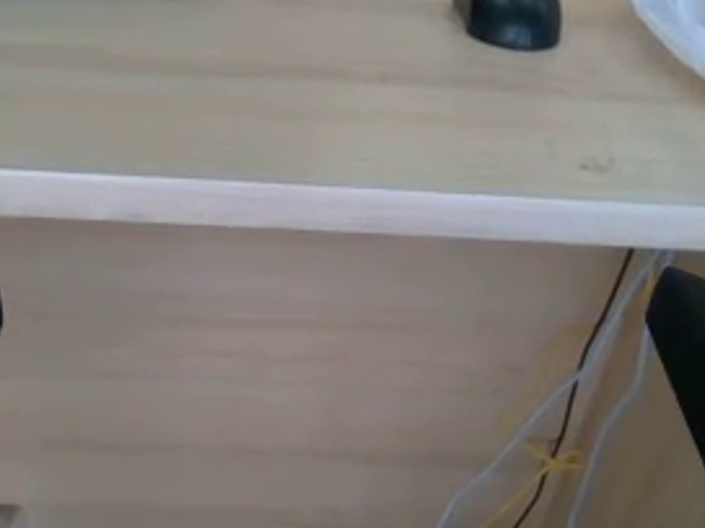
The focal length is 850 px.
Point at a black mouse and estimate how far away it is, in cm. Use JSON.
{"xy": [509, 6], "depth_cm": 45.4}
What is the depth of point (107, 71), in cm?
38.3
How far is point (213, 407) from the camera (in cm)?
101.5
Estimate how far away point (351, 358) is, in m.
0.970
